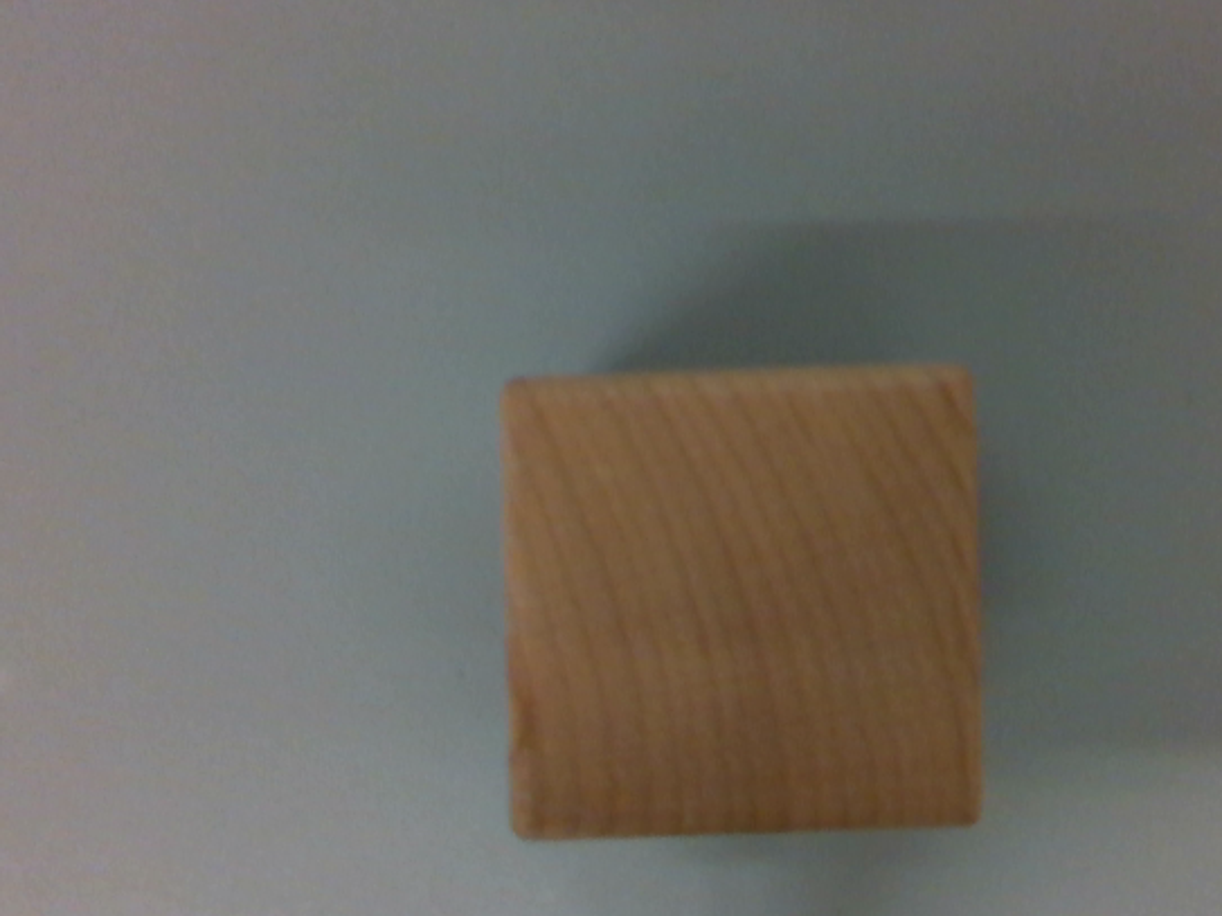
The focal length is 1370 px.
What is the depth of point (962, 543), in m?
0.13
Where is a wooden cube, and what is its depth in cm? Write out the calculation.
Position in the image: (743, 568)
Edge pixels: (508, 608), (978, 595)
Size in pixels = √((978 - 508)² + (608 - 595)²) = 470 px
Real size ≈ 4.3 cm
Depth = focal length × real size / size in pixels = 1370 × 4.3 / 470 = 12.5 cm
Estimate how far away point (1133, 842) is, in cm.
17.2
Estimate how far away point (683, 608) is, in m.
0.13
